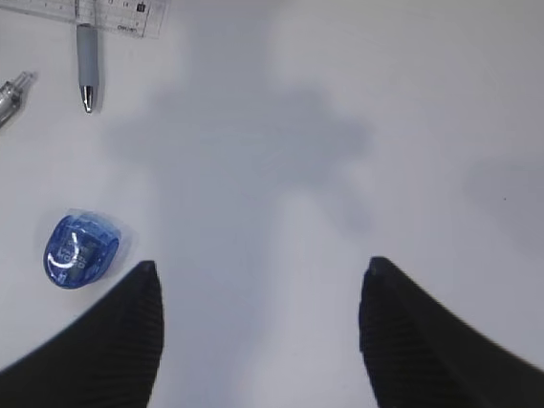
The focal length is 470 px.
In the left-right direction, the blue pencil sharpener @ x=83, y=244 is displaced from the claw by 10 cm left.
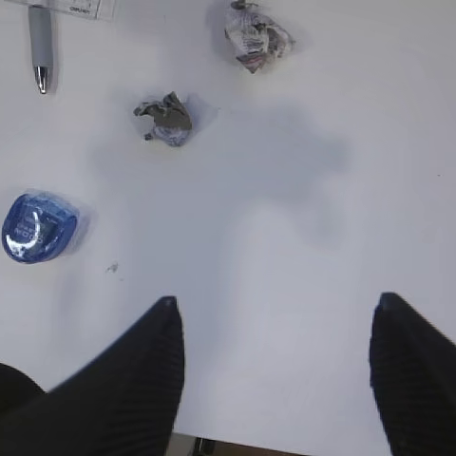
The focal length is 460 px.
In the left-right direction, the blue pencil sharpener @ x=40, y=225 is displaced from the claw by 14 cm left.
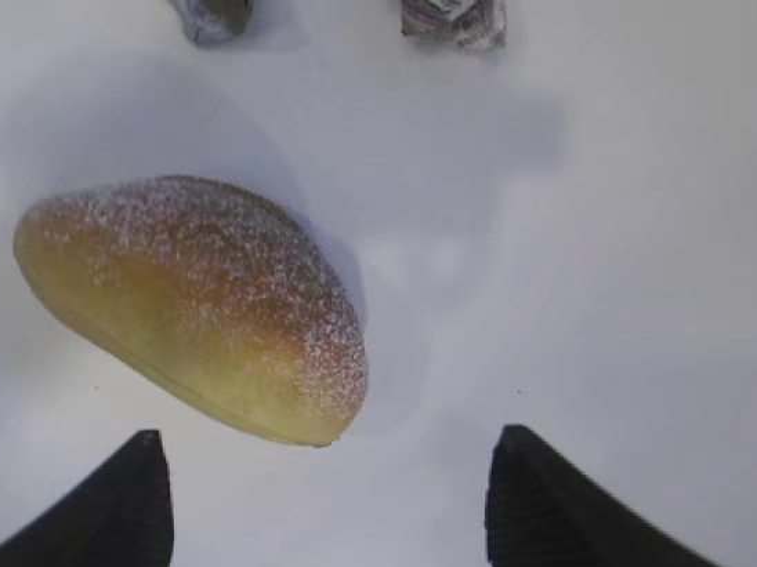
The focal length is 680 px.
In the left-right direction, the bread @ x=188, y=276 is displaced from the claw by 4 cm left.
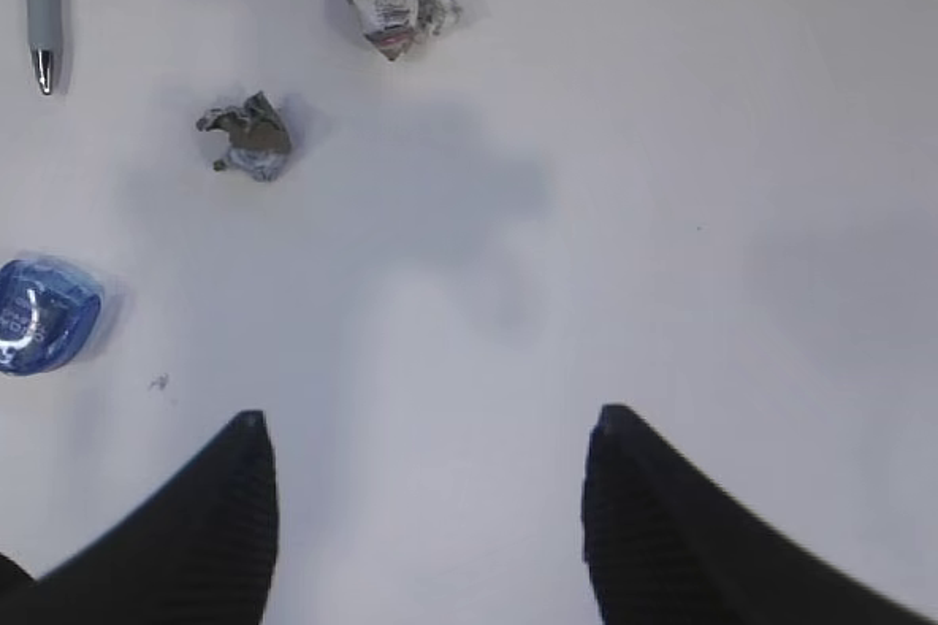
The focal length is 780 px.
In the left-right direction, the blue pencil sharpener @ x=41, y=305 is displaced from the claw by 14 cm left.
